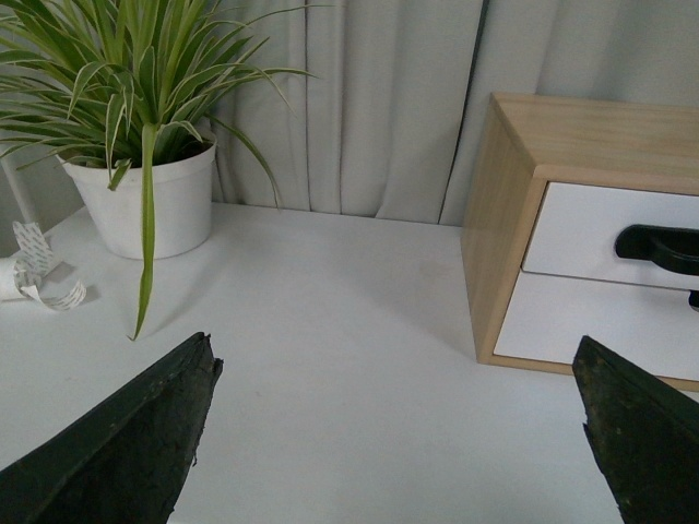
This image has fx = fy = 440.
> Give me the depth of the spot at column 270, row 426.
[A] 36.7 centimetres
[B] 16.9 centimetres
[A]
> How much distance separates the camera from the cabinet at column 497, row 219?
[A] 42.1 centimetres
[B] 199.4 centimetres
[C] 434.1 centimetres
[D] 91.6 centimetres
[A]
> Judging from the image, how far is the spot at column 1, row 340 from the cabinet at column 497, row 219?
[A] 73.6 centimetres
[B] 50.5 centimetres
[B]
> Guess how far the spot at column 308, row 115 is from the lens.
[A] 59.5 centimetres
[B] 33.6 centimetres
[A]
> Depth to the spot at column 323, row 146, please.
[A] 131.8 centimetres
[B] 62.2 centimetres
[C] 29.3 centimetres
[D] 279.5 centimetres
[B]
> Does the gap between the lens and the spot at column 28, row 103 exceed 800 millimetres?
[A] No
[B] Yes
[A]
